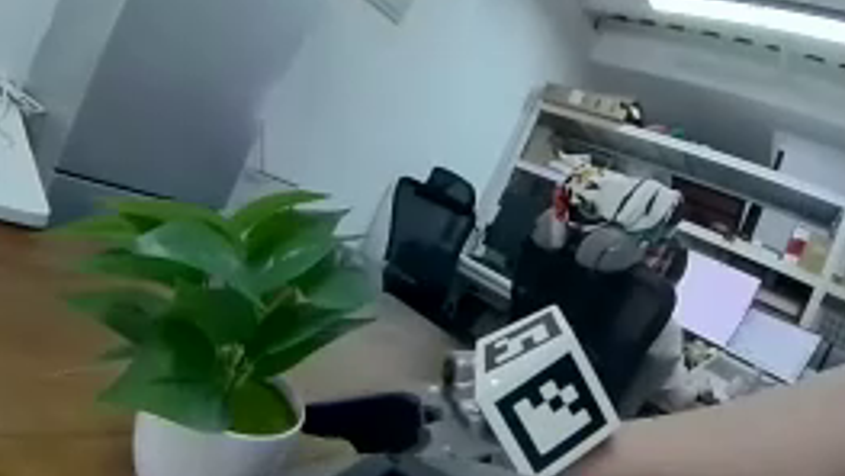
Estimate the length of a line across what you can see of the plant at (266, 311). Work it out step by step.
Real span ≈ 15.3 cm
Opposite edges: (95, 319), (371, 307)
Span in the image = √((371 - 95)² + (319 - 307)²) = 276 px
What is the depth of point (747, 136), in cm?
311.9
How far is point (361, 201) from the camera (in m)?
2.18
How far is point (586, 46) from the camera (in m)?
3.36
